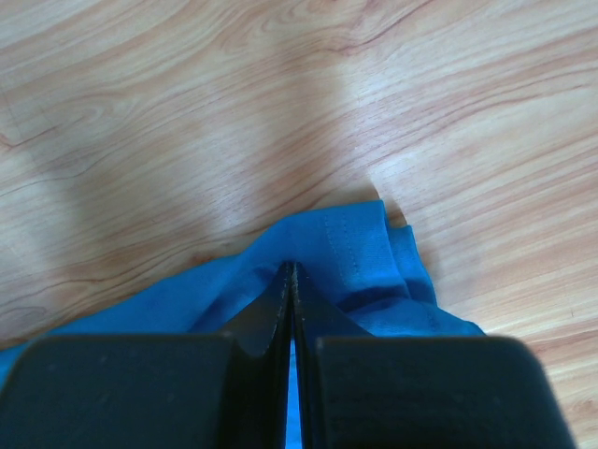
How far off is point column 320, row 92 from whoever took this picture, in inches? Round it. Answer: 5 inches
Is it the case that point column 265, row 41 is closer to the camera than point column 138, row 273? Reply YES or NO. Answer: YES
Tell me how far into the scene point column 312, row 115 sits, measured from the camera. I need it in inches. Round it. Answer: 5 inches
